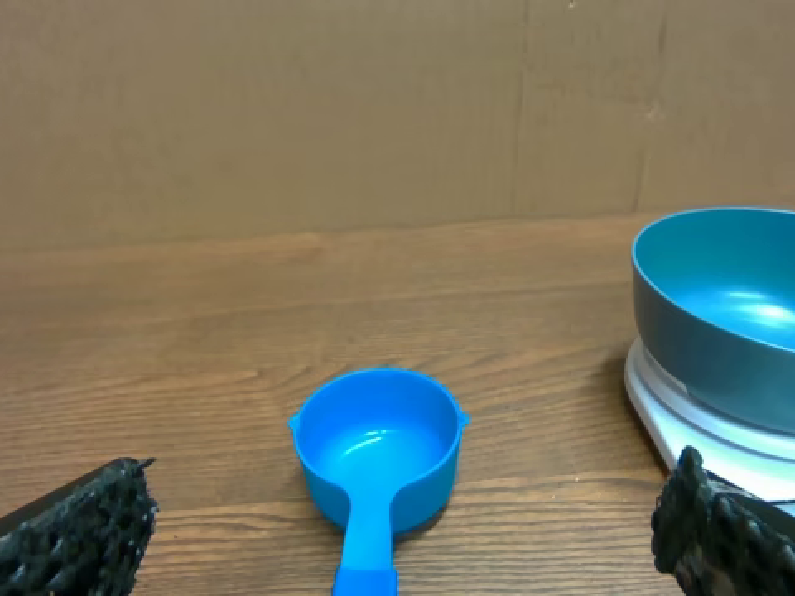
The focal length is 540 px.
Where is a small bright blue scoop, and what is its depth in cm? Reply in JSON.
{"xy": [376, 427], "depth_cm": 32.0}
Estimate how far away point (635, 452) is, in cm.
31.4
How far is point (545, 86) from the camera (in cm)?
55.9
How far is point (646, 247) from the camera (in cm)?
33.1
